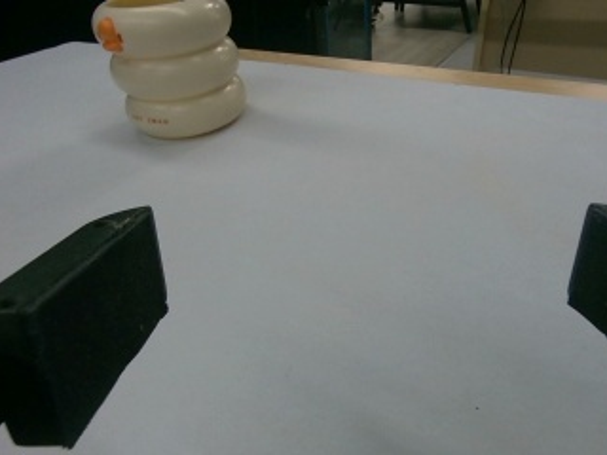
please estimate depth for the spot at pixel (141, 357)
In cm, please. 18.6 centimeters
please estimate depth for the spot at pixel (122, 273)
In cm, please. 7.9 centimeters
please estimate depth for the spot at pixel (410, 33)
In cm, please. 312.4 centimeters
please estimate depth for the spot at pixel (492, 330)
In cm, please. 17.0 centimeters
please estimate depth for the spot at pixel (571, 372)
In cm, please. 15.0 centimeters
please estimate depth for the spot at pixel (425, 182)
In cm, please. 26.4 centimeters
